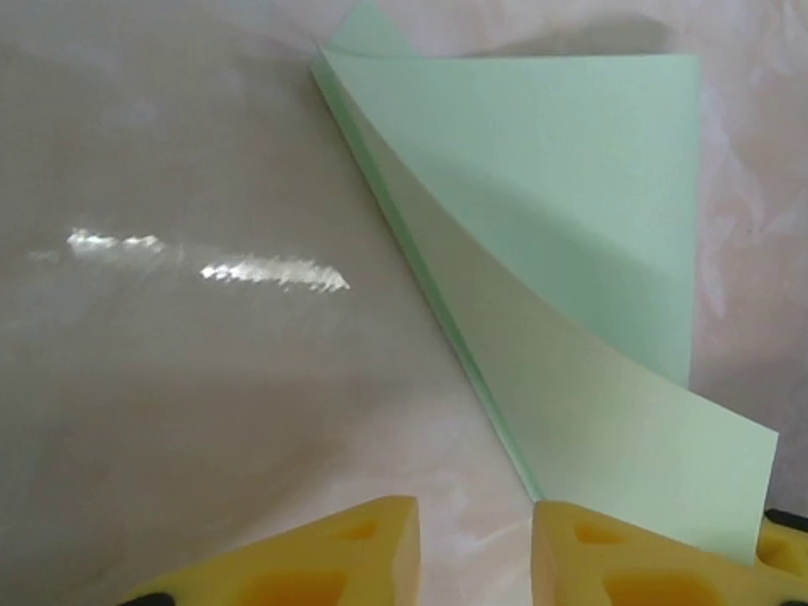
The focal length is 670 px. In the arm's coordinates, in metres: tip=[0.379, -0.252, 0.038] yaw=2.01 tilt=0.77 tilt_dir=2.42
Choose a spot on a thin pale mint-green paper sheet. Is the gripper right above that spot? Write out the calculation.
Thin pale mint-green paper sheet: pixel (535, 181)
Going straight down, the gripper lands at: (392, 477)
Error right in the picture: about 0.027 m
Error up in the picture: about 0.048 m
Picture right, in the arm's axes = (cos(yaw), sin(yaw)) = (cos(2.01), sin(2.01)) = (-0.425, 0.905)
Picture up, in the arm's axes = (-sin(yaw), cos(yaw)) = (-0.905, -0.425)
Move = error right * picture right + error up * picture up = 0.027 * (-0.425, 0.905) + 0.048 * (-0.905, -0.425) = (-0.055, 0.004) m
Target = tip + move = (0.379, -0.252) + (-0.055, 0.004) = (0.324, -0.248) m
Length of the move = sqrt((-0.055)^2 + 0.004^2) = 0.055 m
Lined up (within 0.02 m)? 0.055 >= 0.02, so no
